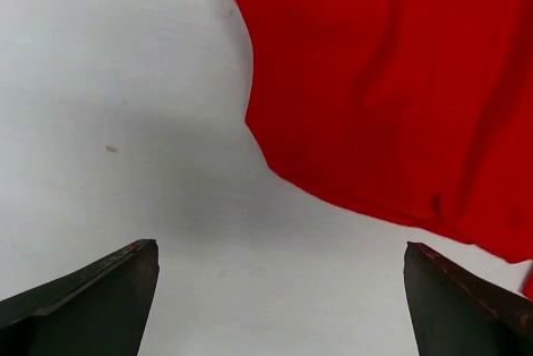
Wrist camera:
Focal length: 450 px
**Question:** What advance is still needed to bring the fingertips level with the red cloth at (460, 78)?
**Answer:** About 4.5 in along the axis.

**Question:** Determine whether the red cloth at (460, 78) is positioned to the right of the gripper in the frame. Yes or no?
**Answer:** yes

